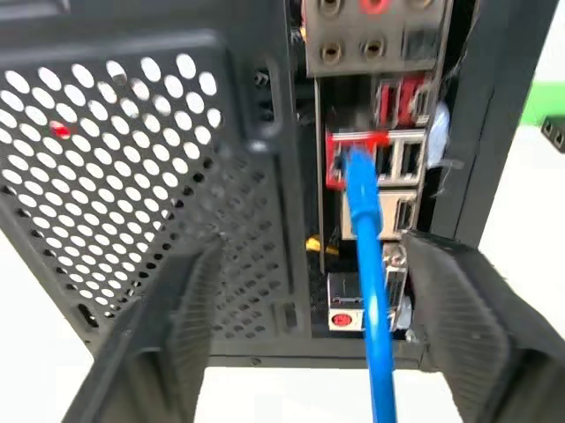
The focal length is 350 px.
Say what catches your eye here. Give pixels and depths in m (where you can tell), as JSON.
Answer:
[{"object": "blue ethernet cable", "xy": [364, 231]}, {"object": "black computer tower", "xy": [159, 177], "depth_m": 0.124}]

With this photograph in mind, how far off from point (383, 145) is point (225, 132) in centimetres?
5.3

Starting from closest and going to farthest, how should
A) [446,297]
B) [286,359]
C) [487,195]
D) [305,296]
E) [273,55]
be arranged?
[446,297] → [273,55] → [487,195] → [305,296] → [286,359]

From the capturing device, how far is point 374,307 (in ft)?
0.250

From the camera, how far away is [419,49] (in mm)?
98

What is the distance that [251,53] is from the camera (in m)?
0.098

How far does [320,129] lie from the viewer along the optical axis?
11.5 centimetres

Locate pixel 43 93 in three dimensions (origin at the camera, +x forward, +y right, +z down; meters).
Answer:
(0.107, -0.073, -0.037)

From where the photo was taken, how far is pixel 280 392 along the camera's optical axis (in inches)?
7.09

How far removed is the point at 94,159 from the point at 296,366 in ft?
0.471

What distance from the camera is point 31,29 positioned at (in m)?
0.096

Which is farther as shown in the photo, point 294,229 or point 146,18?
point 294,229

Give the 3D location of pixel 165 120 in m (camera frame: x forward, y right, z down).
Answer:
(0.111, -0.036, -0.029)

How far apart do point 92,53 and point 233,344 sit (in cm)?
14.5

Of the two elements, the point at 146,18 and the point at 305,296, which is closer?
the point at 146,18

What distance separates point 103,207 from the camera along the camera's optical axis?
5.25 inches

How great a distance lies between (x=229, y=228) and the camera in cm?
13.7

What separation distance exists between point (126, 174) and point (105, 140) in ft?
0.045
